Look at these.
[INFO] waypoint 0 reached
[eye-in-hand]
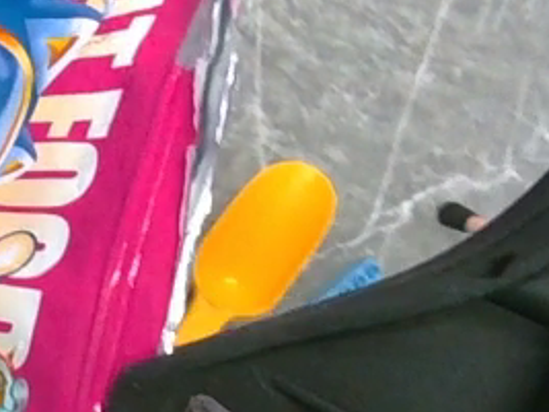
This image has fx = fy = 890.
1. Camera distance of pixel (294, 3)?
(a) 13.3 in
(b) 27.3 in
(b)
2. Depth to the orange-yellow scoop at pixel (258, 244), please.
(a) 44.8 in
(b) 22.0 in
(b)
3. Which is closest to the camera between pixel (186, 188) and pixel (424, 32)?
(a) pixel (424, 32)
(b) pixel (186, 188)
(b)
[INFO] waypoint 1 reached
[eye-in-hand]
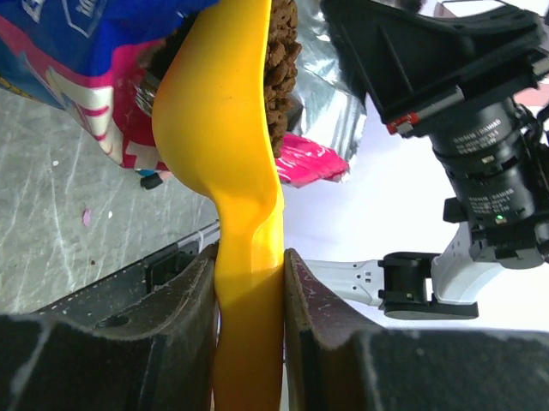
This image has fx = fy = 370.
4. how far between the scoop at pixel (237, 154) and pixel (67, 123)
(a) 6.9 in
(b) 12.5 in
(b)
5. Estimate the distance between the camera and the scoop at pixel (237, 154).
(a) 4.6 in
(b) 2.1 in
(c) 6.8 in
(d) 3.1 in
(a)
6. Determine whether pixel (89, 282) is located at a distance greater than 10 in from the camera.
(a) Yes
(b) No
(a)
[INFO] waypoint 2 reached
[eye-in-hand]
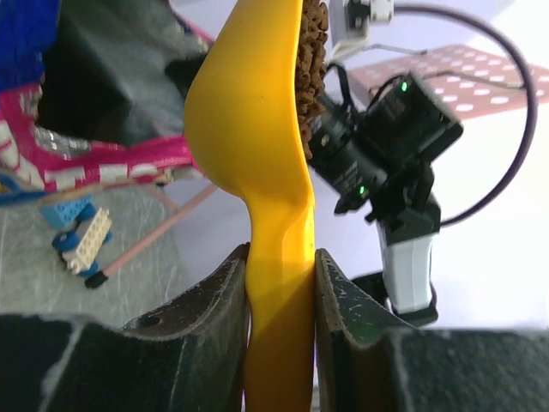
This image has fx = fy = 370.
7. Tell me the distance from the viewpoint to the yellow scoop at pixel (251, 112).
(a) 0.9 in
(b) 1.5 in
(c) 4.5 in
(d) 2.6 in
(c)
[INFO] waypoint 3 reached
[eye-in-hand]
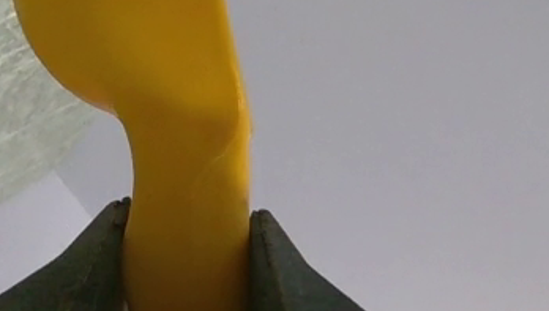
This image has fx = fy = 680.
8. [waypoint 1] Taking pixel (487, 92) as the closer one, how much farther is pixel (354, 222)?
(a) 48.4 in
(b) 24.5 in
(b)
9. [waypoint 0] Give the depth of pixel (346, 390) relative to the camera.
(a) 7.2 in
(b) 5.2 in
(a)
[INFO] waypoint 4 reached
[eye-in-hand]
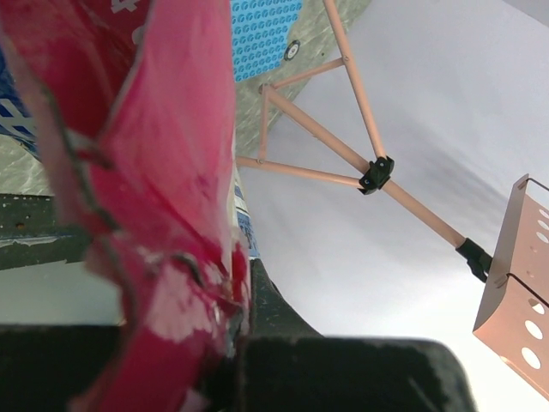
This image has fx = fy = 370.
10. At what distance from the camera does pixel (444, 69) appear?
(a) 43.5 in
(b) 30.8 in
(b)
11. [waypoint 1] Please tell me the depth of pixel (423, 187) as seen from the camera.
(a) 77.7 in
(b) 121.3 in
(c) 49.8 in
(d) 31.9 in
(d)
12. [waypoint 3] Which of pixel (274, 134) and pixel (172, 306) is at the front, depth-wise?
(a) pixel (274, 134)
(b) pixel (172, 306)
(b)
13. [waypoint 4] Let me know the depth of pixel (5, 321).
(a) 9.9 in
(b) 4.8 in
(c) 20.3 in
(c)
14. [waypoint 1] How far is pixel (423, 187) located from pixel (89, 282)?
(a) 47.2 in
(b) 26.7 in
(b)
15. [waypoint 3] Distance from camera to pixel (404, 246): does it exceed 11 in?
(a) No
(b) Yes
(b)
